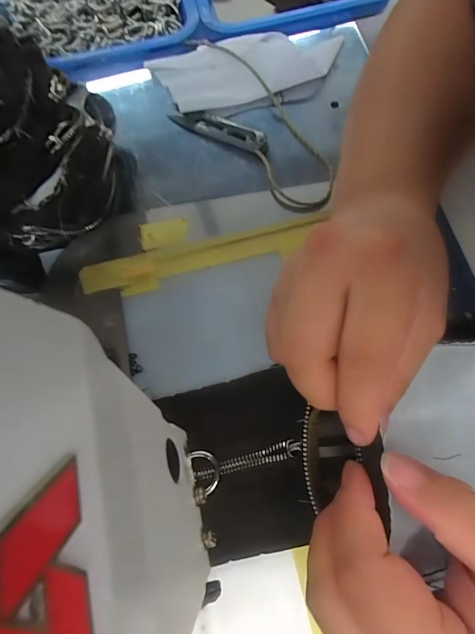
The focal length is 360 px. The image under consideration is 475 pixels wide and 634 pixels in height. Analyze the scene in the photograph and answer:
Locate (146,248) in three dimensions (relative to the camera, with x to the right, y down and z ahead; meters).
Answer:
(-0.072, -0.055, 0.316)

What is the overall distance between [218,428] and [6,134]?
0.791ft

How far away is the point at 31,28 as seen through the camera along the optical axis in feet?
1.392

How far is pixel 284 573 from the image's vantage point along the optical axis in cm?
21.7

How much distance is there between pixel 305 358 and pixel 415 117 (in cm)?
21.4

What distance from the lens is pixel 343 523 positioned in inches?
5.37

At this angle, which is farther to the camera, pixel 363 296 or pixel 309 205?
pixel 309 205

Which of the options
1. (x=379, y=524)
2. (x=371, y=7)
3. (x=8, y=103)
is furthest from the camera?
(x=371, y=7)

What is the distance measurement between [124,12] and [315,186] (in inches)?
12.15

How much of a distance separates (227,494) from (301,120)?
32.5cm

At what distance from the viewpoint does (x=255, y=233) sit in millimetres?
307

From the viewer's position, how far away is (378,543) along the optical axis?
0.411ft

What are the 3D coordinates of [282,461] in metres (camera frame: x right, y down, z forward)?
(0.031, 0.095, 0.231)

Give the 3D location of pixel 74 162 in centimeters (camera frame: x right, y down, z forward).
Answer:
(-12.0, -11.5, 29.8)

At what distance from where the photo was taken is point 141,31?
16.81 inches

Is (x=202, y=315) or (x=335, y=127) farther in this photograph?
(x=335, y=127)

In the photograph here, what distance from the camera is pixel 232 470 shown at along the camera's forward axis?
0.239m

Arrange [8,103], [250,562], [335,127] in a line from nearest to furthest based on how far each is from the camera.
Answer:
[250,562] < [8,103] < [335,127]

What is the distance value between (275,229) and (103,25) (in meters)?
0.314

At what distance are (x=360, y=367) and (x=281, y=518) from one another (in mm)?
141

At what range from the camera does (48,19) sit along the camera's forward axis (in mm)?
425

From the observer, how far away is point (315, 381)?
14.7 centimetres

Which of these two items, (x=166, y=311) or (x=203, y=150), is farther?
(x=203, y=150)
